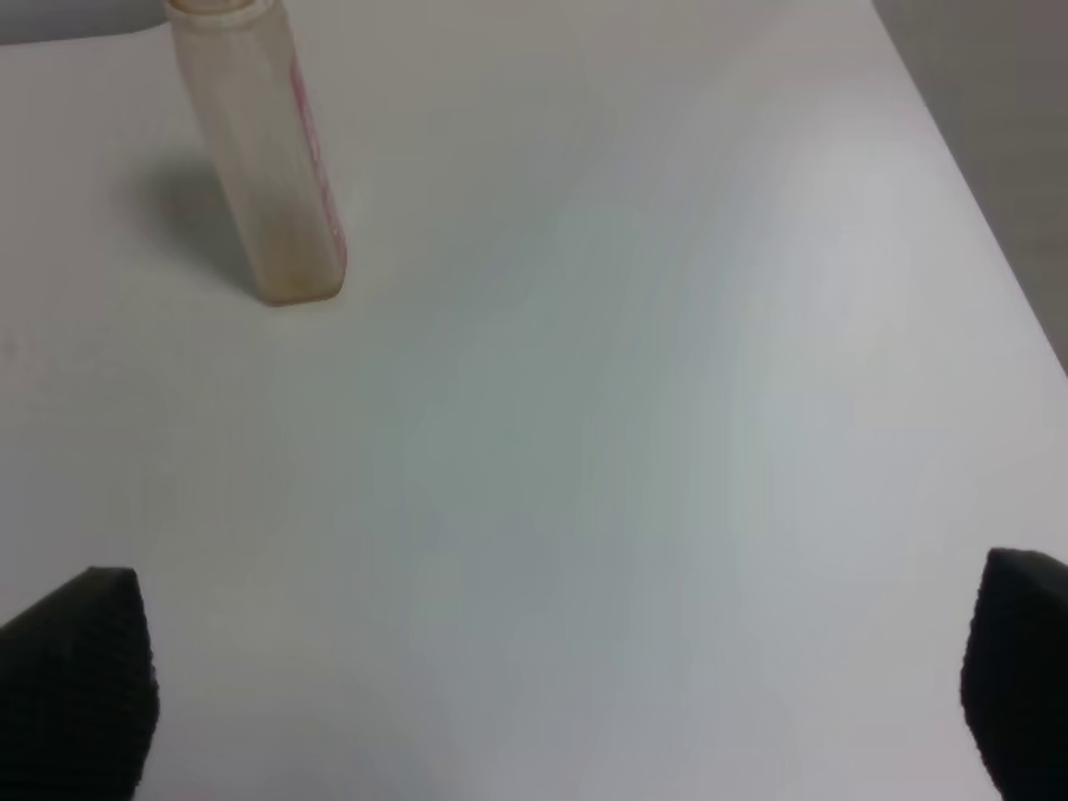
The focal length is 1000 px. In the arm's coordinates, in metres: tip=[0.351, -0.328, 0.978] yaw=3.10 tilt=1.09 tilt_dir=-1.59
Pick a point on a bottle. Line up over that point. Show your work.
Bottle: pixel (266, 159)
Going straight down, the gripper lands: below the image
Offset right in the image ≈ -0.112 m
Offset up in the image ≈ 0.275 m
Image right, in the arm's axes = (cos(yaw), sin(yaw)) = (cos(3.10), sin(3.10)) = (-0.999, 0.042)
Image up, in the arm's axes = (-sin(yaw), cos(yaw)) = (-0.042, -0.999)
Move = offset right × image right + offset up × image up = -0.112 × (-0.999, 0.042) + 0.275 × (-0.042, -0.999) = (0.100, -0.279) m
Target = tip + move = (0.351, -0.328) + (0.100, -0.279) = (0.451, -0.607) m
Distance to move = √(0.100² + (-0.279)²) = 0.296 m
Lined up to begin with (within 0.02 m)? 0.296 ≥ 0.02, so no
